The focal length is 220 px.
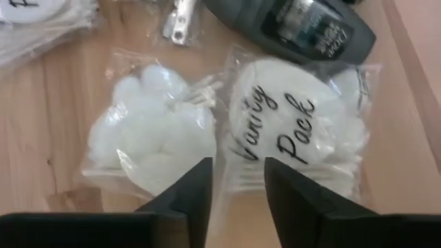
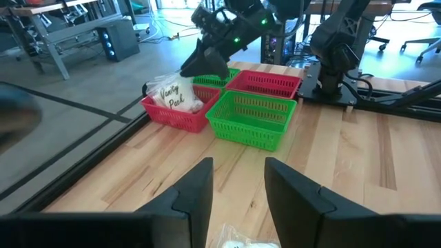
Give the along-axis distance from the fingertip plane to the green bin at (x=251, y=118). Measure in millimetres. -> 384
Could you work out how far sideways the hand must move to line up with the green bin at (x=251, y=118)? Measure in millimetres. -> 56 right
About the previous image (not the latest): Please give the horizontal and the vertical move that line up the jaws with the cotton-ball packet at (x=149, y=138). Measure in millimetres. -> 50 left, then 7 up
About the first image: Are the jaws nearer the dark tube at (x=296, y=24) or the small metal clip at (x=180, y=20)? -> dark tube
